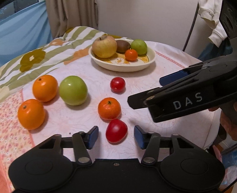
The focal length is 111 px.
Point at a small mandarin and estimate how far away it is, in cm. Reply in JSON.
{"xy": [109, 108], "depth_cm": 16.8}
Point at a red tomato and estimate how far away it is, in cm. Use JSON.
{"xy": [116, 130], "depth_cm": 15.1}
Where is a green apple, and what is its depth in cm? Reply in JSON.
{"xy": [73, 92], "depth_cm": 17.2}
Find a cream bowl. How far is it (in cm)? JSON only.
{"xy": [150, 62], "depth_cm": 24.9}
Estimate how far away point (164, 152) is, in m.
0.147
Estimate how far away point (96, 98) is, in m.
0.215
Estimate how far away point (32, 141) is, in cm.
14.7
